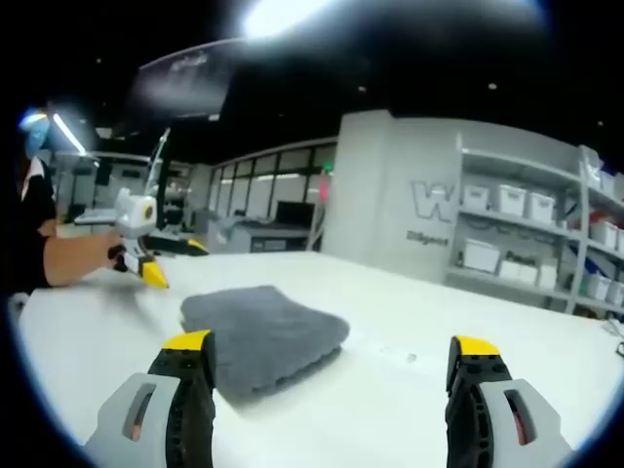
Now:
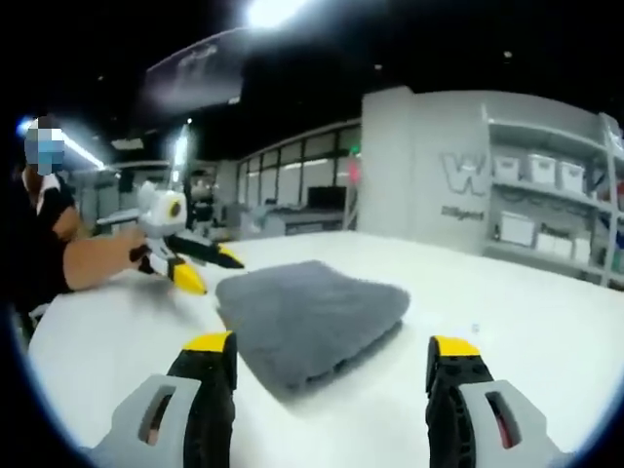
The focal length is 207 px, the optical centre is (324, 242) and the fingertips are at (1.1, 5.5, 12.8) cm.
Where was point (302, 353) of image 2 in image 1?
[252, 369]
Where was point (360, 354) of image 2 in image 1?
[298, 374]
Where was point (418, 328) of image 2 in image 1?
[359, 353]
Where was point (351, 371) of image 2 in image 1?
[289, 388]
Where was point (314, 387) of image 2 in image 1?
[259, 398]
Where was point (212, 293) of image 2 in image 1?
[174, 307]
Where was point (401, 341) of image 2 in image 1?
[337, 366]
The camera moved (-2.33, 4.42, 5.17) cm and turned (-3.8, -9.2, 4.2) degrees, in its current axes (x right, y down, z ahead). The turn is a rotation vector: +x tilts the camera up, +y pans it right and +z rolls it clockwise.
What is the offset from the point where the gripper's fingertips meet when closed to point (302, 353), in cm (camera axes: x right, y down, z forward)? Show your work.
In image 1: (252, 369)
Lens distortion: too large to triangulate
Depth: about 15.2 cm
Right of the camera: about -1.8 cm
Down from the camera: about 9.1 cm
Offset = (right, down, depth) - fingertips = (-1.8, 9.1, 15.2) - (1.1, 5.5, 12.8) = (-2.9, 3.6, 2.4) cm
Between the fingers? no
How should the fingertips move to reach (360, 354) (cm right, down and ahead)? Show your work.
In image 1: (298, 374)
Lens distortion: too large to triangulate
Depth: about 19.0 cm
Right of the camera: about 3.7 cm
Down from the camera: about 11.6 cm
Offset = (right, down, depth) - fingertips = (3.7, 11.6, 19.0) - (1.1, 5.5, 12.8) = (2.6, 6.1, 6.2) cm
Between the fingers? no
